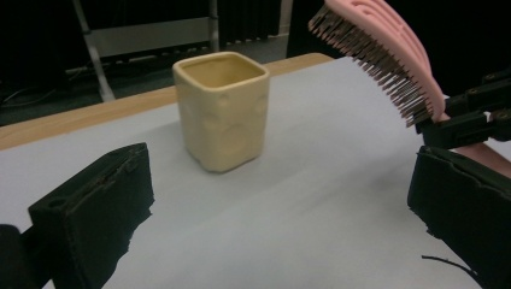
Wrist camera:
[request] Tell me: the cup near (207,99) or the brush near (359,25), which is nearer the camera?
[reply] It looks like the brush is nearer.
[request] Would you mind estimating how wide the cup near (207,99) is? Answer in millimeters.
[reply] 100 mm or so.
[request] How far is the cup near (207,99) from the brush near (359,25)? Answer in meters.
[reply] Around 0.138 m, point to point.
